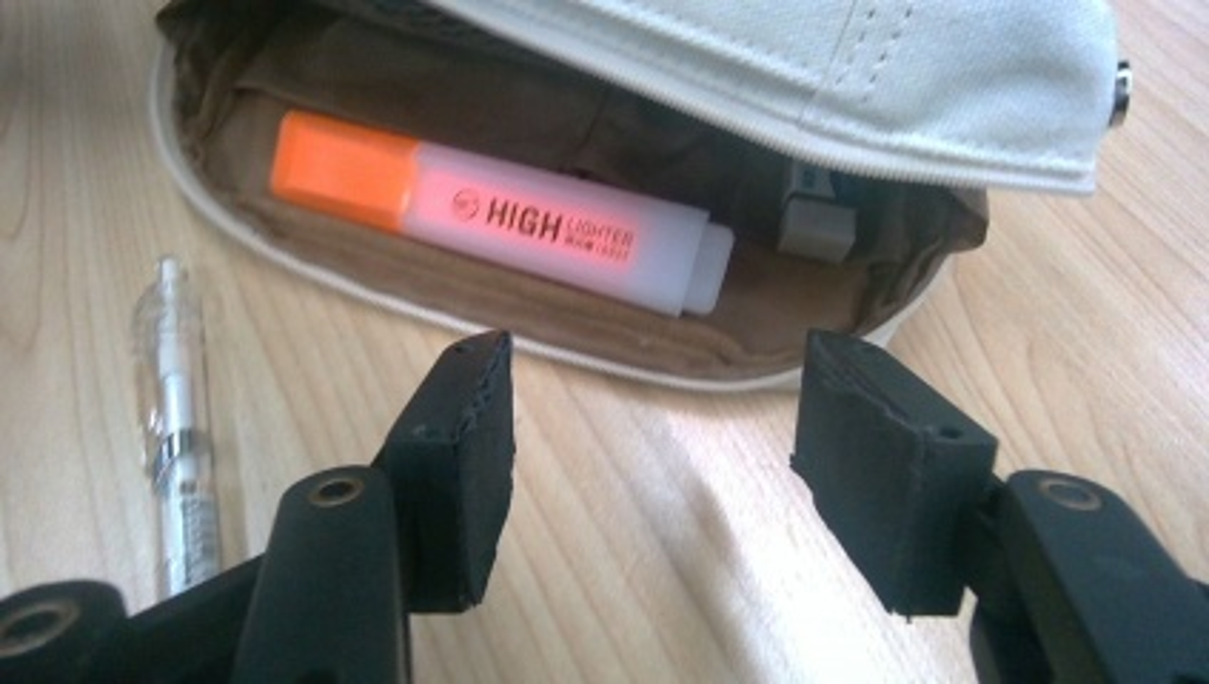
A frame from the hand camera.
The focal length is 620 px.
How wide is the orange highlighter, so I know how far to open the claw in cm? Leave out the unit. 2.4
